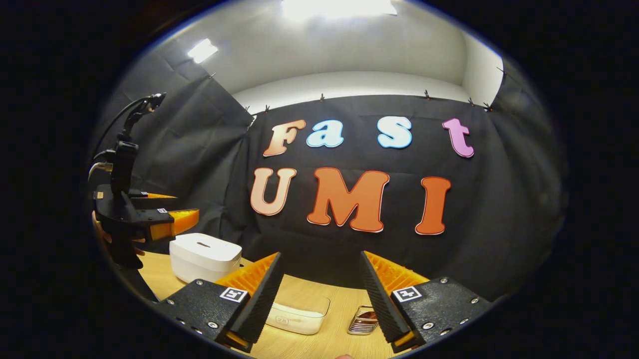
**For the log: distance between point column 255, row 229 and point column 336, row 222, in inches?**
18.4 inches.

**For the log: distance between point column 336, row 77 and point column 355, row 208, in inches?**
65.1 inches.

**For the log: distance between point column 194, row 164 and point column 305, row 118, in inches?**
32.6 inches.

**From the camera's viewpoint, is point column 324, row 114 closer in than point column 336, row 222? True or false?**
False.

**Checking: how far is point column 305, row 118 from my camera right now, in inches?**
39.3 inches.

